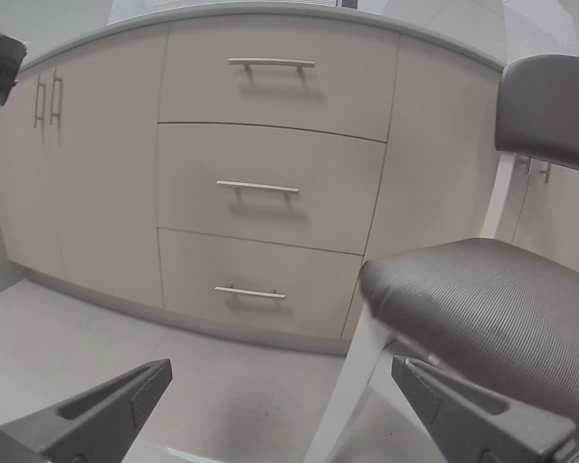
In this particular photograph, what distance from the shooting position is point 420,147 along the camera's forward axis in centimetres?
40.4

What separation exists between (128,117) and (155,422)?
640 mm

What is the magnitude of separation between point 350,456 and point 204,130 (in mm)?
699

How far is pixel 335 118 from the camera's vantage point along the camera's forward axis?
39.9 cm

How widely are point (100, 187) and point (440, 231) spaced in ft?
2.532

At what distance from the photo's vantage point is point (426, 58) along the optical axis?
1.153ft

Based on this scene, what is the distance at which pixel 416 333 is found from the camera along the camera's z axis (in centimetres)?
10.9

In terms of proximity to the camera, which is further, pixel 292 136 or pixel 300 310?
pixel 300 310

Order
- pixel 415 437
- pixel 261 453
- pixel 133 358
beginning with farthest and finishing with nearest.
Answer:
1. pixel 133 358
2. pixel 415 437
3. pixel 261 453

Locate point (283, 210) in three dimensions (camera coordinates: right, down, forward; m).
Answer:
(-0.012, -0.041, 0.454)

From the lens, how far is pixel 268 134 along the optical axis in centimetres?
41.3

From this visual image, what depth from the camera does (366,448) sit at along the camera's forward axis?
35.4 centimetres

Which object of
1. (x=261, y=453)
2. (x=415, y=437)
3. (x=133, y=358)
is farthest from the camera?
(x=133, y=358)

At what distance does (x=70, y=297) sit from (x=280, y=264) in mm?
799

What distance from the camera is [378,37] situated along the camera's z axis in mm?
347

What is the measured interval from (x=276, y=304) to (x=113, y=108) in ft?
1.895

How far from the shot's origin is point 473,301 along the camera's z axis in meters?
0.097

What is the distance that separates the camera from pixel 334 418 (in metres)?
0.183

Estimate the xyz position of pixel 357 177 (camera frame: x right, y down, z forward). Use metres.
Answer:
(0.127, -0.102, 0.428)

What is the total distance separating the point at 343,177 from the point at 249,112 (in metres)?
0.211

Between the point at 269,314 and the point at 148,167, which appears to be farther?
the point at 269,314

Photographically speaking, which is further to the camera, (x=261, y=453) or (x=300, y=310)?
(x=300, y=310)

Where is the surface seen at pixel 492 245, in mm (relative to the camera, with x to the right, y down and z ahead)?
(263, 15, 247)
